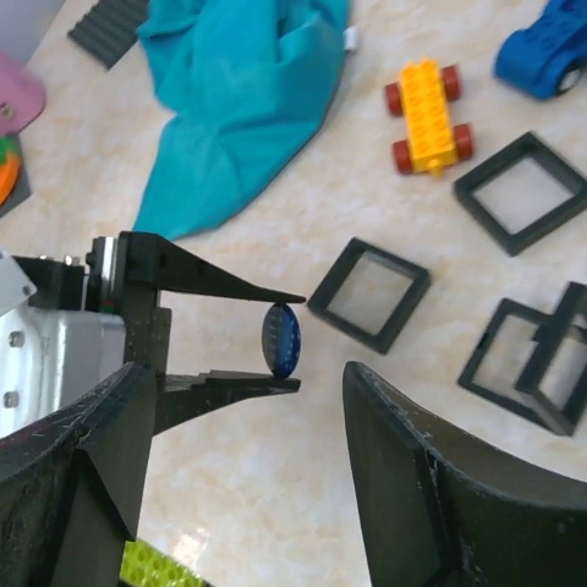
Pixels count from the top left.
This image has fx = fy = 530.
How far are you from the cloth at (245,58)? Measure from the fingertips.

It measures 41.5 cm.

